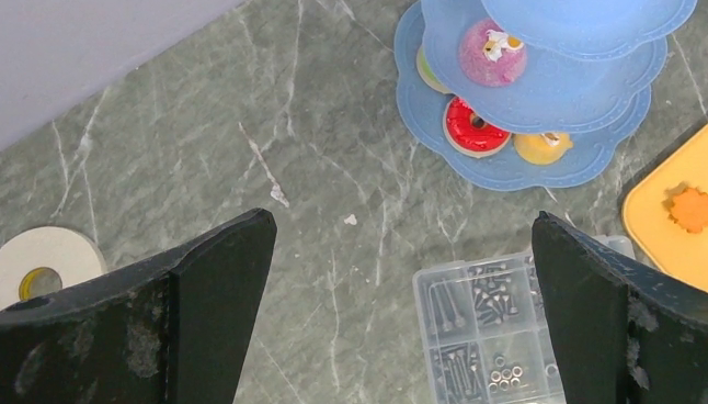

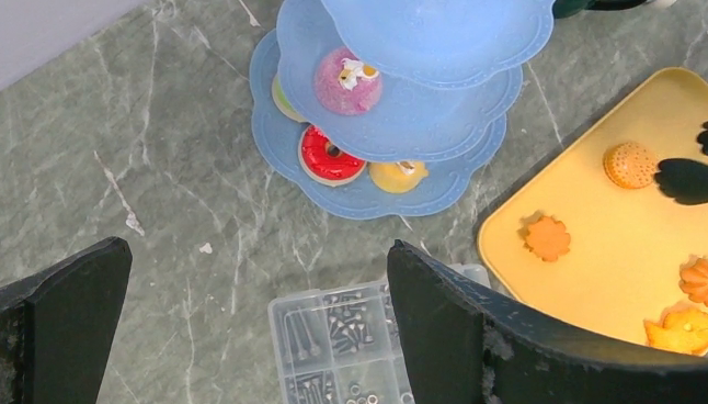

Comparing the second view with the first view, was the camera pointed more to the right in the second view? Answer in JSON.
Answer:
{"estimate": "yes"}
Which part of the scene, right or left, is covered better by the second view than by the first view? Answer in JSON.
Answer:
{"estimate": "right"}
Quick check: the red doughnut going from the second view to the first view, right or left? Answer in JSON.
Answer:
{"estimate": "right"}
